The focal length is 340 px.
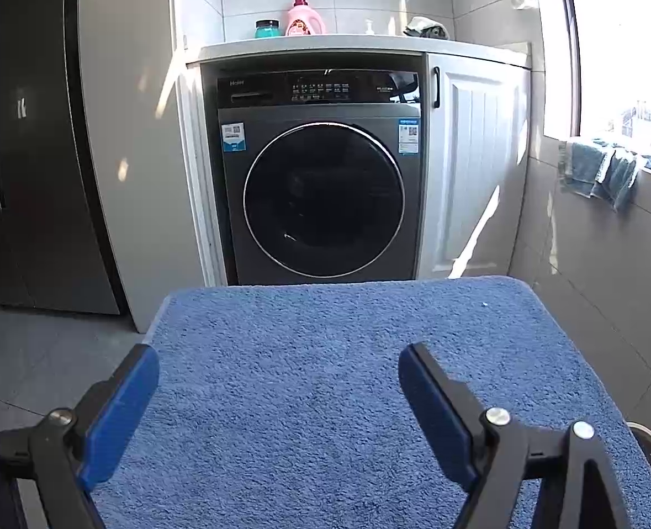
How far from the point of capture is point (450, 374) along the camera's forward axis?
0.354 m

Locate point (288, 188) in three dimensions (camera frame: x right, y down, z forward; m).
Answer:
(-0.103, -0.218, 0.949)

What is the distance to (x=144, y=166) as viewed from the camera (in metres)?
0.832

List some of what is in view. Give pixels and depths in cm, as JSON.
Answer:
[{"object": "blue towel-covered table", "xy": [339, 378], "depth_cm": 35.4}, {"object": "white cabinet", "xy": [472, 168], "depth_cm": 100.0}, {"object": "tall dark fridge", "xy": [25, 157], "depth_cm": 80.7}, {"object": "dark washing machine", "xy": [323, 190], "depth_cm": 95.8}]

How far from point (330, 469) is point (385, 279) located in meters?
0.888

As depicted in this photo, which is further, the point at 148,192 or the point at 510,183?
the point at 510,183

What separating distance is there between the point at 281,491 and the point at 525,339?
350 millimetres

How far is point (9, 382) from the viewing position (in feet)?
2.572

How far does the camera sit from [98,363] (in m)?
0.954

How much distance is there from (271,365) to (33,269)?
1.307 metres

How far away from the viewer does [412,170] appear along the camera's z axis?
961mm

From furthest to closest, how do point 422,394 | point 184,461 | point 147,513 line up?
point 184,461
point 147,513
point 422,394

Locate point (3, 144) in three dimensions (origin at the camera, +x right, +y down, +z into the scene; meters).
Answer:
(-1.177, -0.445, 0.769)

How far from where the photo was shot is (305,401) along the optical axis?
12.84 inches

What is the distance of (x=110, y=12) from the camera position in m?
0.601

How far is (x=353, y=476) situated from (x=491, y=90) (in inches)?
42.64

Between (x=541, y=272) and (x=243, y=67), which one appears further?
(x=541, y=272)

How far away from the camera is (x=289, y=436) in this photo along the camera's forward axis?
28.7 centimetres
